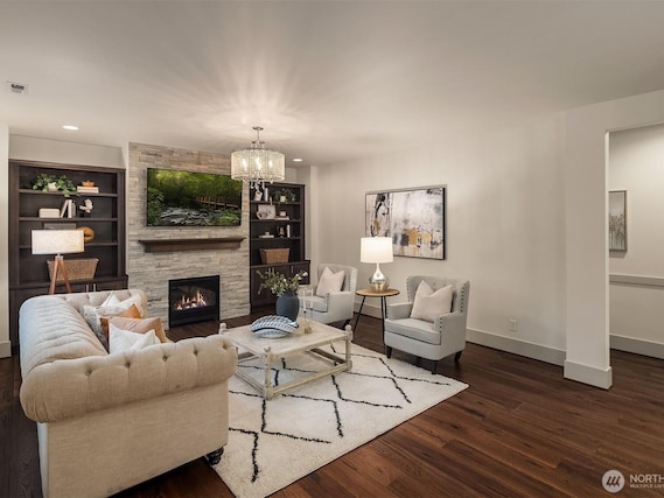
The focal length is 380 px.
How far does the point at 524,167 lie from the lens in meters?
4.16

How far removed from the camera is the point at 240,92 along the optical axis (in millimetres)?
3136

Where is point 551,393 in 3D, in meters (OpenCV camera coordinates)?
(1.91, 1.26, 3.26)

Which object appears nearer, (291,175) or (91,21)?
(91,21)

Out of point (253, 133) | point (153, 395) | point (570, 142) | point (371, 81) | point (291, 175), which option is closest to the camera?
point (153, 395)

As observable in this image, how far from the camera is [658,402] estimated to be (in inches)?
120

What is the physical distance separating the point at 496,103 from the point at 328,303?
302 cm

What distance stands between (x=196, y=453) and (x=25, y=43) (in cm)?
269

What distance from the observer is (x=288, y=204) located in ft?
23.4

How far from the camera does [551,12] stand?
1993 mm

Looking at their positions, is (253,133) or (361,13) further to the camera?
(253,133)

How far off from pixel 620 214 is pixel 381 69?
3.70 metres

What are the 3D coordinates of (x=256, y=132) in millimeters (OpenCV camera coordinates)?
(-883, -1361, 4393)

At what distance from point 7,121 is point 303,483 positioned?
4.60 metres

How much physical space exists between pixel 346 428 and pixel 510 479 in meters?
1.07

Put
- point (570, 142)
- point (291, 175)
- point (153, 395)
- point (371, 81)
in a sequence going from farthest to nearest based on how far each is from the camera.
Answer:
1. point (291, 175)
2. point (570, 142)
3. point (371, 81)
4. point (153, 395)

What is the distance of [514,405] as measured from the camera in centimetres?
304

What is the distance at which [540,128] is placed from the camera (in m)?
3.99

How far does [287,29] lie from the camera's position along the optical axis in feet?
7.17

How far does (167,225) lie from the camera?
17.5 ft

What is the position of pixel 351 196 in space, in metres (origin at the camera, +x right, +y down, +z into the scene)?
(0.34, -0.89, 6.34)

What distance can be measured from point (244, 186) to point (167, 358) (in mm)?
4485

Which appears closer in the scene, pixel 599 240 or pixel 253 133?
pixel 599 240
